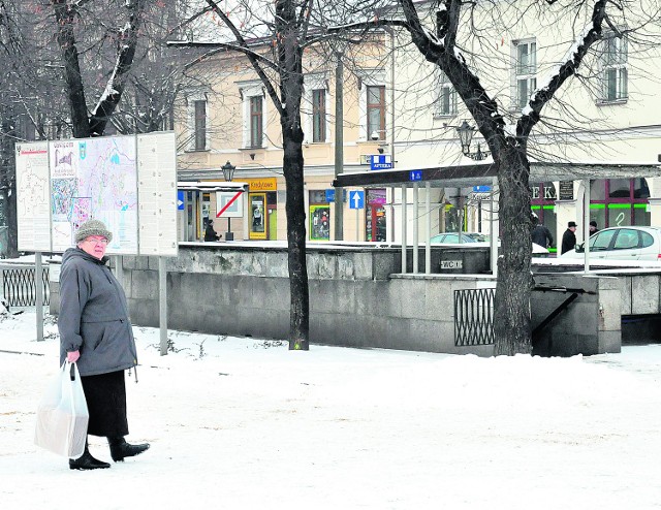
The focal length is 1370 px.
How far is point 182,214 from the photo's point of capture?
4884cm

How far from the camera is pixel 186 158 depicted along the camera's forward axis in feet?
191

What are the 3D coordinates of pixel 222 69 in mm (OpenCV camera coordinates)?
(-2343, -4025, 29781)

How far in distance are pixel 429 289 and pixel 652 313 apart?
289cm

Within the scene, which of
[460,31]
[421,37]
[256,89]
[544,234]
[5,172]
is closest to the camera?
[421,37]

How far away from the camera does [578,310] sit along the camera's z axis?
16859mm

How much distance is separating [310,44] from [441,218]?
2247 centimetres

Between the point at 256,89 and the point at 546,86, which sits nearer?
the point at 546,86

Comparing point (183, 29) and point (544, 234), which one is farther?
point (544, 234)

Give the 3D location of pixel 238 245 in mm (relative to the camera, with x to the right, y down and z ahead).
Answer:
(-1455, -154, 21594)

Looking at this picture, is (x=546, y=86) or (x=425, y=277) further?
(x=425, y=277)

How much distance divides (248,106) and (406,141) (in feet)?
49.3

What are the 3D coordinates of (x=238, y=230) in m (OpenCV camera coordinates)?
(-3.85, -1.01, 57.06)

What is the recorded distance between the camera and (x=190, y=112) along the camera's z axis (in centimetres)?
5391

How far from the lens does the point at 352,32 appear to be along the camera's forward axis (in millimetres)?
15961

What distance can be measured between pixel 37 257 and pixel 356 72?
6.06 meters

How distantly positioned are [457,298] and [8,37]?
790cm

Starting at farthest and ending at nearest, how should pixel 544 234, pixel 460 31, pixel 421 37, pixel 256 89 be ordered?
pixel 256 89 → pixel 544 234 → pixel 460 31 → pixel 421 37

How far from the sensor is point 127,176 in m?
17.9

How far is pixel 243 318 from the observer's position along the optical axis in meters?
20.8

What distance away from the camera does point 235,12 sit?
1772 cm

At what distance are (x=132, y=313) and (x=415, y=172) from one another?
6.83 metres

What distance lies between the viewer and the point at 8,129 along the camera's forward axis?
142 ft
